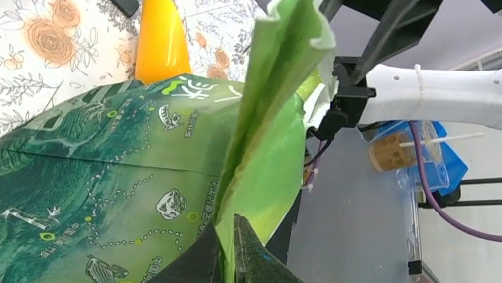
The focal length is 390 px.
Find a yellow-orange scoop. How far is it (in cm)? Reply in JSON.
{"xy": [162, 60], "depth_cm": 38.6}
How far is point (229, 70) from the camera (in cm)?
53.9
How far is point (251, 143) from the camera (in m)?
0.119
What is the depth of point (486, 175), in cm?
224.2
